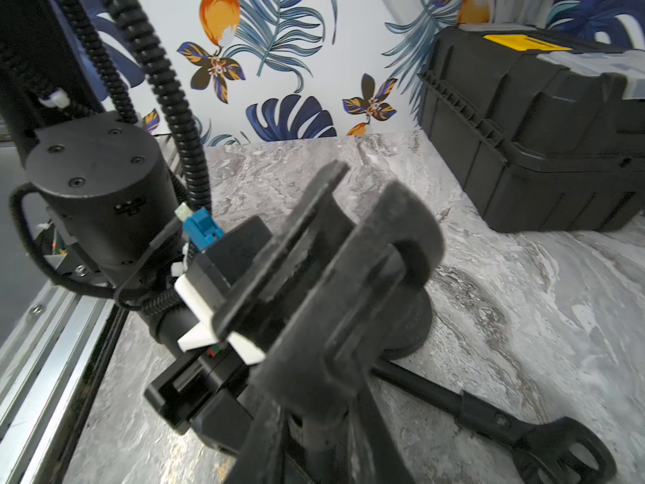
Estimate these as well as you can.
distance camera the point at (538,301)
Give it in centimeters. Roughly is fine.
about 30 cm
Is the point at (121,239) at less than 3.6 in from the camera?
no
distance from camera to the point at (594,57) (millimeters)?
about 303 mm
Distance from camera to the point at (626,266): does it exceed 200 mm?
yes
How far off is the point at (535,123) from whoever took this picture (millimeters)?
about 300 mm
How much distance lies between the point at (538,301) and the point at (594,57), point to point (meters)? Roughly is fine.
about 0.26 m
